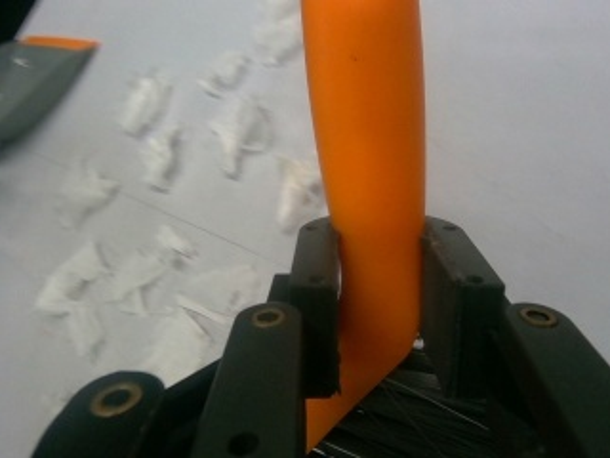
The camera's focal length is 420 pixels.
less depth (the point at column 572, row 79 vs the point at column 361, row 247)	The point at column 361, row 247
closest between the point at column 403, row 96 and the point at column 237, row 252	The point at column 403, row 96
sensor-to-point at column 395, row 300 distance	97 mm
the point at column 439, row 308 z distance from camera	83 mm
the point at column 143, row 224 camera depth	295 mm
